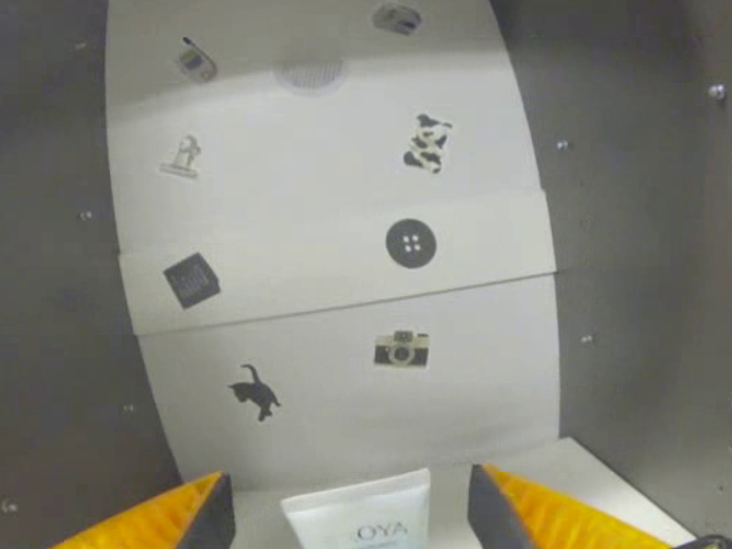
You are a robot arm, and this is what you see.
[INFO] the point at column 402, row 250 depth: 0.35 m
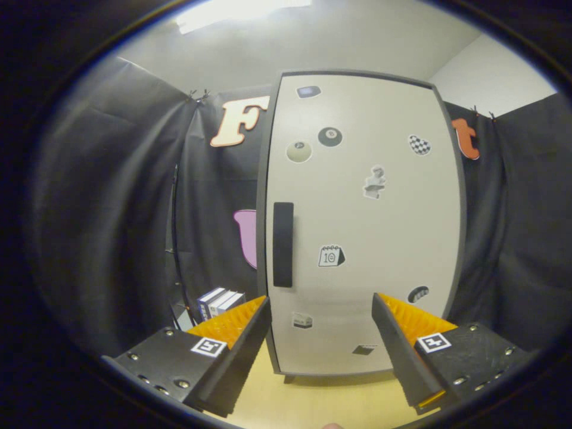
[INFO] the point at column 179, row 110 depth: 0.80 m
